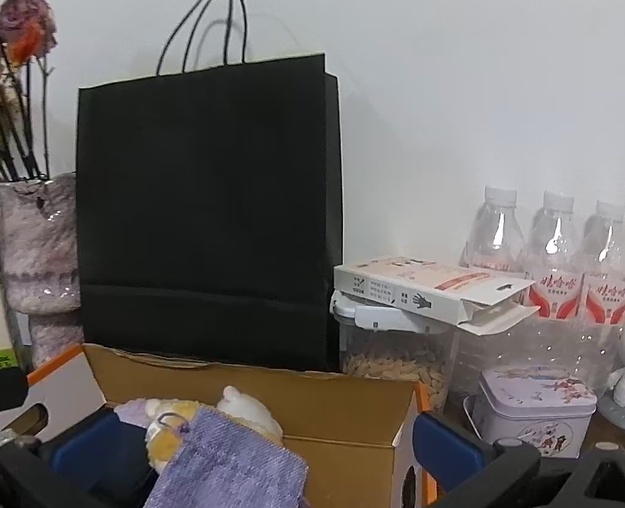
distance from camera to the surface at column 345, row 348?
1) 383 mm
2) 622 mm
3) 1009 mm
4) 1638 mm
1
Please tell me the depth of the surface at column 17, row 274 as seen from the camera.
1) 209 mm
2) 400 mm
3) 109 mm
2
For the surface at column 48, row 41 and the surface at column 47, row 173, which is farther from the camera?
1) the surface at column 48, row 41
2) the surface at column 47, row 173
2
